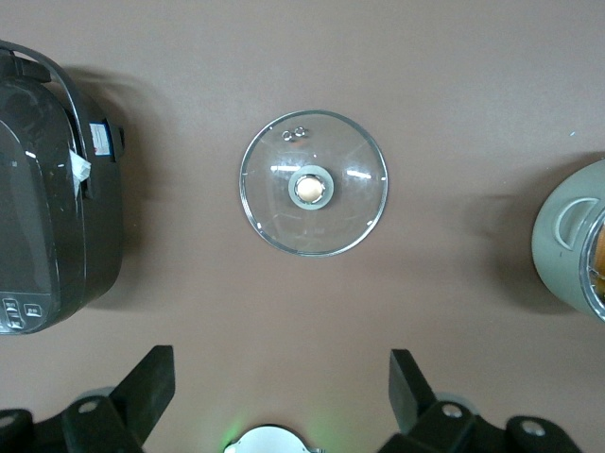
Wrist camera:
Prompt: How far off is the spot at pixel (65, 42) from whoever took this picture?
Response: The camera is 0.579m from the spot at pixel (65, 42).

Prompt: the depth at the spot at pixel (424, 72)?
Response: Depth: 0.553m.

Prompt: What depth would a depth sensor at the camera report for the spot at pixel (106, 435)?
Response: Estimated at 0.087m.

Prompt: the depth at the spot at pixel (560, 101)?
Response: The depth is 0.549m.

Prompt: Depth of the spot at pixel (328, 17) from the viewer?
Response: Approximately 0.545m.

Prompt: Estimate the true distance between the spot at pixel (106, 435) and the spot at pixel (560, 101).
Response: ~0.679m

